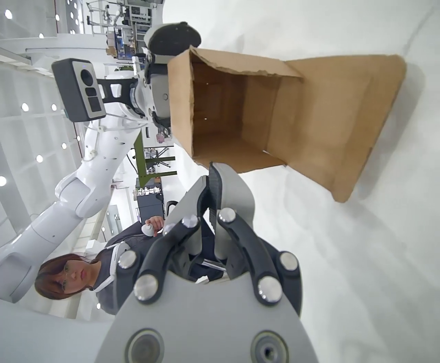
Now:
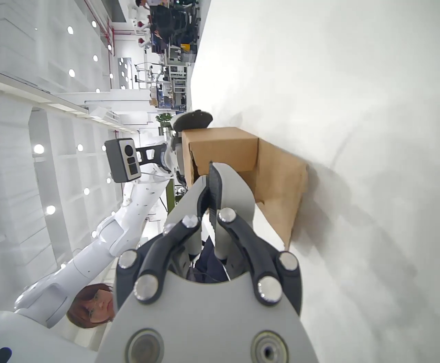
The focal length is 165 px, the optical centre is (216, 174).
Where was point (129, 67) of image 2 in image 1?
[80, 6]
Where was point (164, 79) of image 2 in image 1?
[124, 22]
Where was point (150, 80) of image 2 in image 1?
[106, 23]
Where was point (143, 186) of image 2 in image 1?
[110, 135]
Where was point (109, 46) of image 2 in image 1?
out of view
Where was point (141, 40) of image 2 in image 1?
out of view
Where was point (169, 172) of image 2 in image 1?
[142, 116]
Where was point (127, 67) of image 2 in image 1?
[76, 7]
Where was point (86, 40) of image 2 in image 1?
out of view
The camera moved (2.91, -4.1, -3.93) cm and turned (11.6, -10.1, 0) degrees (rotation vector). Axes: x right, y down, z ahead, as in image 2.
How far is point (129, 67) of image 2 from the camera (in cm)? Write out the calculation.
Same point in image 1: (80, 6)
Lens distortion: too large to triangulate
Depth ≈ 585.7 cm
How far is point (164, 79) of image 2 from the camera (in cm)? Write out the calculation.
Same point in image 1: (124, 22)
Lens distortion: too large to triangulate
Depth ≈ 476.5 cm
